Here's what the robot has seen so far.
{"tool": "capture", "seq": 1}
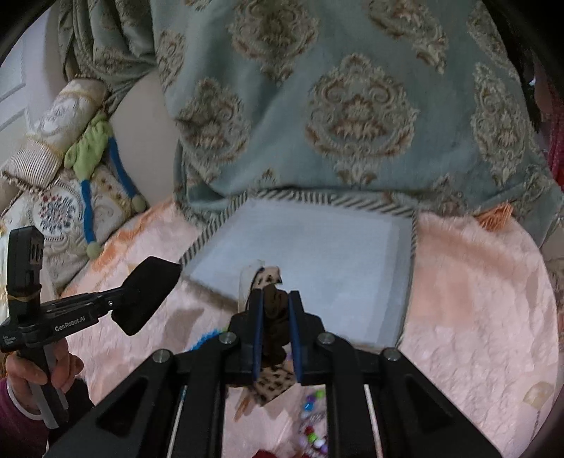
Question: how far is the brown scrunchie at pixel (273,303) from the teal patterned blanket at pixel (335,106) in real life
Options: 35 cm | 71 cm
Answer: 35 cm

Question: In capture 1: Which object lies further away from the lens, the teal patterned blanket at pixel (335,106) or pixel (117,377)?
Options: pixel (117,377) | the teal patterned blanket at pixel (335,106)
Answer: the teal patterned blanket at pixel (335,106)

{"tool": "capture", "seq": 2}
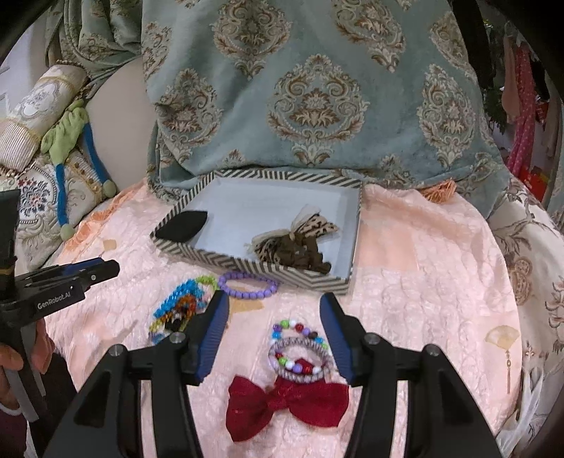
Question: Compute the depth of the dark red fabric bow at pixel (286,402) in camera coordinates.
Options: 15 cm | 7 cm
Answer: 15 cm

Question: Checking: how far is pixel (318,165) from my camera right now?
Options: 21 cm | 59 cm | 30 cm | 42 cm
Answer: 42 cm

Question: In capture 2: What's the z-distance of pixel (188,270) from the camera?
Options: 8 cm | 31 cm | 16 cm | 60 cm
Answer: 31 cm

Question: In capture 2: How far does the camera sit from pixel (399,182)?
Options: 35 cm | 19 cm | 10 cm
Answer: 35 cm

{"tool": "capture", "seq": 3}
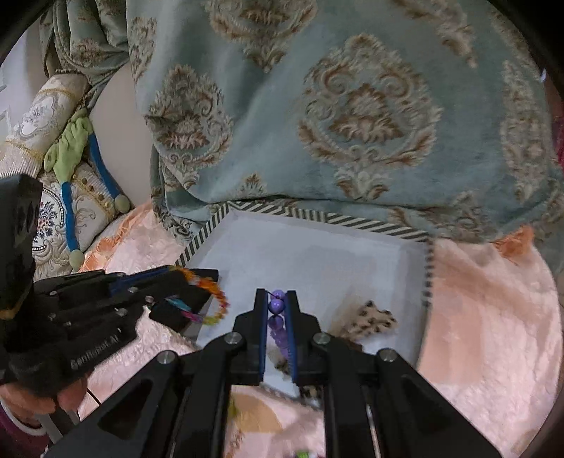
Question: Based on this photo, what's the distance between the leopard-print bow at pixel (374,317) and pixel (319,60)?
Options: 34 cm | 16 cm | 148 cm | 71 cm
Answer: 34 cm

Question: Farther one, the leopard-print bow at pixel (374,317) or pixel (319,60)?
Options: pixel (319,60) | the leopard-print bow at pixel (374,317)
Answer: pixel (319,60)

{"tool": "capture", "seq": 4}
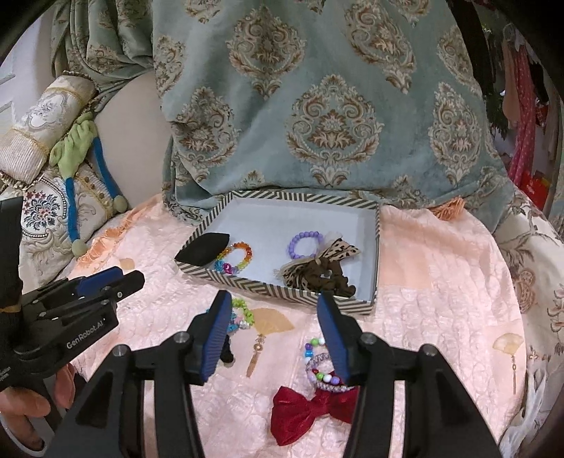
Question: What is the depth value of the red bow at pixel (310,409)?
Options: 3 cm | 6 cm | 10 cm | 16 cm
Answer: 16 cm

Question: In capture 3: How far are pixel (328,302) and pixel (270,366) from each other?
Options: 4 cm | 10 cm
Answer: 10 cm

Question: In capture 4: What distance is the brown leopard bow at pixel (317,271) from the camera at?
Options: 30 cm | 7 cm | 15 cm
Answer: 30 cm

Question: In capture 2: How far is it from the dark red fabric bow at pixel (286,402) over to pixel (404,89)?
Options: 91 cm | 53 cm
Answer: 53 cm

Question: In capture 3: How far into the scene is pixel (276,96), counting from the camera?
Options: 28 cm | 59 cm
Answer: 28 cm

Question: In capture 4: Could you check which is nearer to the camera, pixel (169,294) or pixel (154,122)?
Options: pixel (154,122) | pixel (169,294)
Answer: pixel (169,294)

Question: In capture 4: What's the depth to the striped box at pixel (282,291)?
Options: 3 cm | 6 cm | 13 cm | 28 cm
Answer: 28 cm

